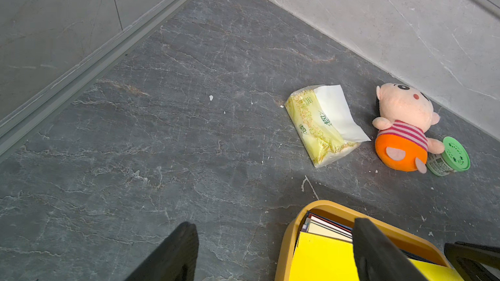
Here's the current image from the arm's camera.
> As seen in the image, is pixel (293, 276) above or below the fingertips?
Pixel (293, 276) appears below the fingertips in the image.
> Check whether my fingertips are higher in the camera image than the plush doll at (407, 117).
No.
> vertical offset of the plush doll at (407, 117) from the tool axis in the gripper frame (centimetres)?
Shift 11.0 centimetres down.
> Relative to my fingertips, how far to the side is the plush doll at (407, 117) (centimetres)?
Maybe 25.1 centimetres to the right.
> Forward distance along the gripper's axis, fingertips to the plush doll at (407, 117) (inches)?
The plush doll at (407, 117): 12.0 inches.
